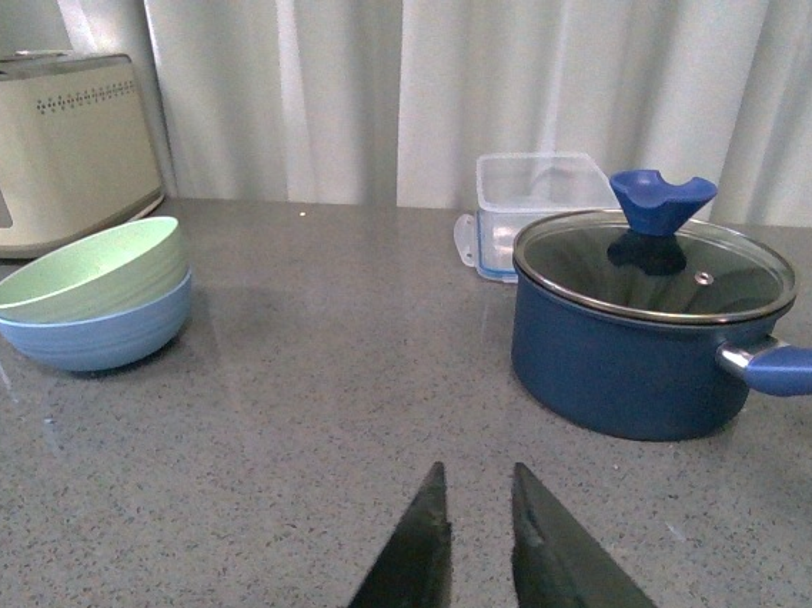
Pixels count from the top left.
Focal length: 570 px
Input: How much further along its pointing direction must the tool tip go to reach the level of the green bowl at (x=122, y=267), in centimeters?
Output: 25.6
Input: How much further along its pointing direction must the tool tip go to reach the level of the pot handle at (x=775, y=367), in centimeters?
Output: 15.9
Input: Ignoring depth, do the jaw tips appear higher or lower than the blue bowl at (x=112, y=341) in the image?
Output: lower
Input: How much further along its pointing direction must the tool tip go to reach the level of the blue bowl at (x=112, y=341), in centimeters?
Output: 25.0
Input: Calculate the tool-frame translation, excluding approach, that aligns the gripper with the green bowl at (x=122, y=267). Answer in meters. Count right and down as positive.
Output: (-0.195, 0.063)
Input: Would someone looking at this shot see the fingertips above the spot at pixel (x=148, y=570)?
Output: yes
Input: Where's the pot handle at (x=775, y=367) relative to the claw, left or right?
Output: right
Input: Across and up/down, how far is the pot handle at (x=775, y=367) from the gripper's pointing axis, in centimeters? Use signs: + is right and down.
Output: (16.6, 7.6)
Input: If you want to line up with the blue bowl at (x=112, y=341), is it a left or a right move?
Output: left
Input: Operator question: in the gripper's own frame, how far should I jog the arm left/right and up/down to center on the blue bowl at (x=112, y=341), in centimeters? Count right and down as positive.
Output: (-21.2, 11.3)
